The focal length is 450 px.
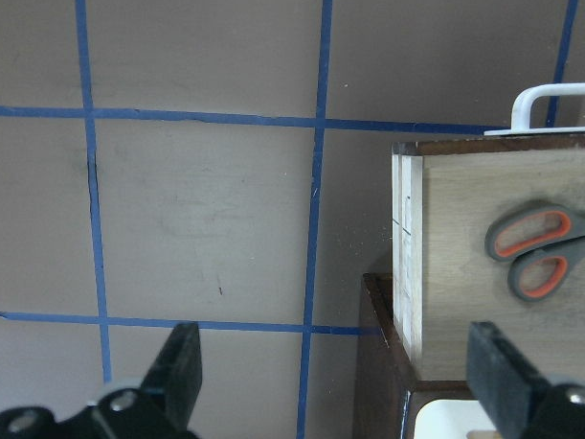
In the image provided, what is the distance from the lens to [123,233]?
0.498 m

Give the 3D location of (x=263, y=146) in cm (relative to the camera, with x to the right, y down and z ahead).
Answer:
(-3.0, -7.7, 47.1)

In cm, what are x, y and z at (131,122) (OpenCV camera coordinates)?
(-16.6, -10.1, 46.6)

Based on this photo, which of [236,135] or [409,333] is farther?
[236,135]

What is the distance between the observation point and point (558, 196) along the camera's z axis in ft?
1.189

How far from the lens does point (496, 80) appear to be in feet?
1.475

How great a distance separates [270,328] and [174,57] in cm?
31.3

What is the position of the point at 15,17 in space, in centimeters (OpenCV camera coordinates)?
(-27.2, -19.8, 44.2)

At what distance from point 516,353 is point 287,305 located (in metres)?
0.410

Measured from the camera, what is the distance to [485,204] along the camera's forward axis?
0.363 m

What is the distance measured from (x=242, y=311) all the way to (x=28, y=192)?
0.267 metres

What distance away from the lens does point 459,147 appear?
286 mm

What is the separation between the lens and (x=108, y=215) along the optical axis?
49.3 centimetres

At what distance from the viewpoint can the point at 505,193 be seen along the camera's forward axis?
36.2 cm

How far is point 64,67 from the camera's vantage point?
1.487 ft

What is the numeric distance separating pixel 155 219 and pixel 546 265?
38.5 centimetres

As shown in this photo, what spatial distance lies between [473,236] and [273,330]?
26.2 centimetres

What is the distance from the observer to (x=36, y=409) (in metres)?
0.099

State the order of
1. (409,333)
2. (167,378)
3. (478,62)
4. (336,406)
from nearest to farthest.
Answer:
(167,378)
(409,333)
(478,62)
(336,406)

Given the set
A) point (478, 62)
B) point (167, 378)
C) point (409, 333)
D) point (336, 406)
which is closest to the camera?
point (167, 378)

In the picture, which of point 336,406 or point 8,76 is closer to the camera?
point 8,76

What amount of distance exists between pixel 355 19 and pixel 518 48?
166 mm

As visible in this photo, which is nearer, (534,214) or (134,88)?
(534,214)
